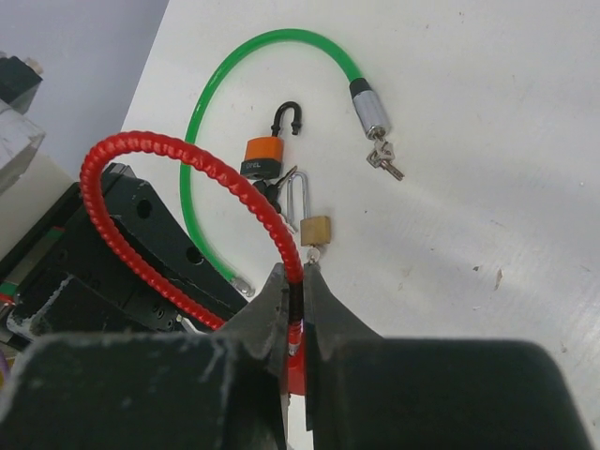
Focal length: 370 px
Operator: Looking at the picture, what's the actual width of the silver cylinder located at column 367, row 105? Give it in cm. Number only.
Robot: 2.2
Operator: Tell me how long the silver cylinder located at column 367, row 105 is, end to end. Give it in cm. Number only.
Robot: 4.4
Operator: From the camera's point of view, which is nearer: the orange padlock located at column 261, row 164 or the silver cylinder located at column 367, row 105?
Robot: silver cylinder
